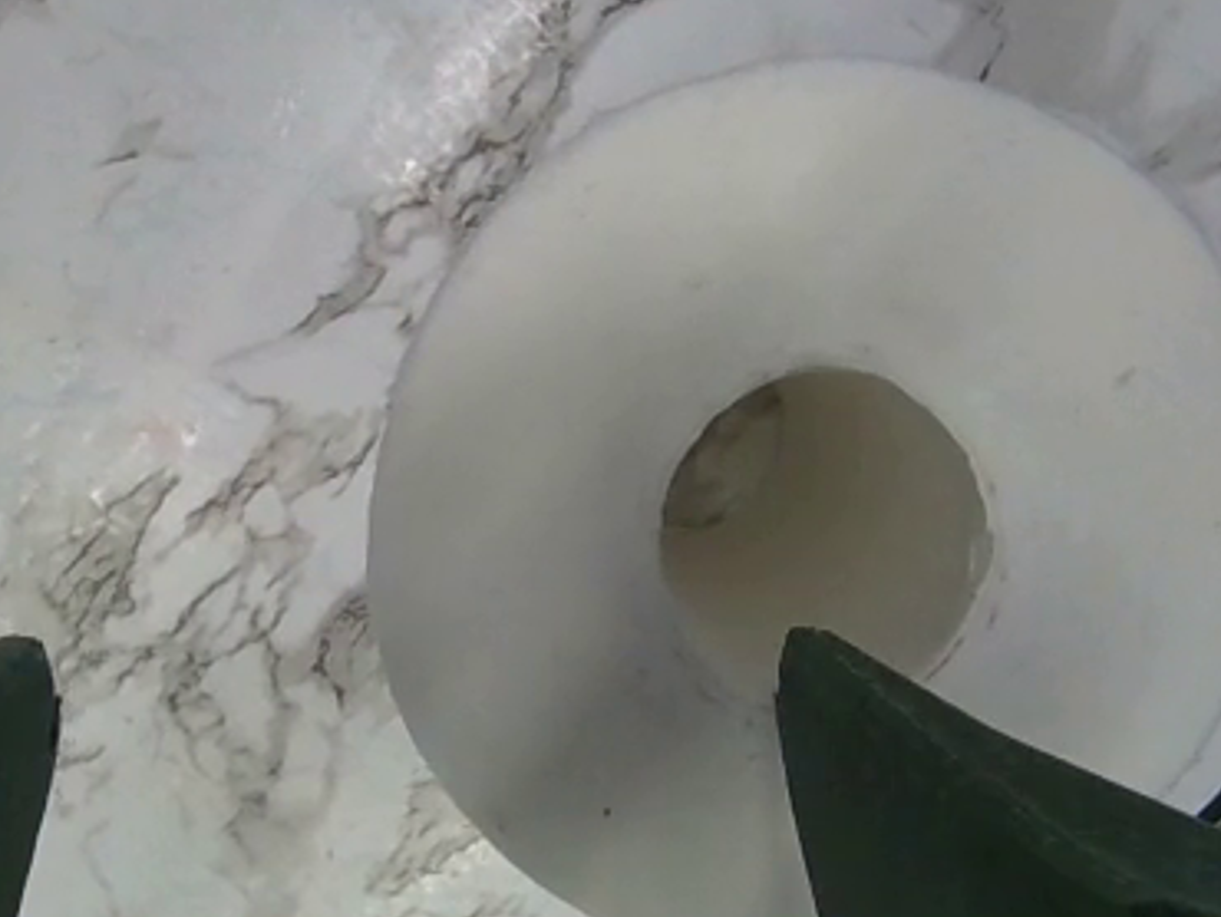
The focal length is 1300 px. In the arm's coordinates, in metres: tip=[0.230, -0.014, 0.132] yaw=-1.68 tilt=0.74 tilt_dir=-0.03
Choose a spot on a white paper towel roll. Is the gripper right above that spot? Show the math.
White paper towel roll: at (833, 344)
Where the gripper would land: (418, 652)
Offset right in the image ≈ 0.048 m
Offset up in the image ≈ 0.036 m
Image right, in the arm's axes = (cos(yaw), sin(yaw)) = (cos(-1.68), sin(-1.68)) = (-0.109, -0.994)
Image up, in the arm's axes = (-sin(yaw), cos(yaw)) = (0.994, -0.109)
Move = offset right · image right + offset up · image up = 0.048 · (-0.109, -0.994) + 0.036 · (0.994, -0.109) = (0.031, -0.052) m
New position = tip + move = (0.230, -0.014) + (0.031, -0.052) = (0.261, -0.066) m
Length of the move = √(0.031² + (-0.052)²) = 0.061 m
Lined up (within 0.02 m)? 0.061 ≥ 0.02, so no
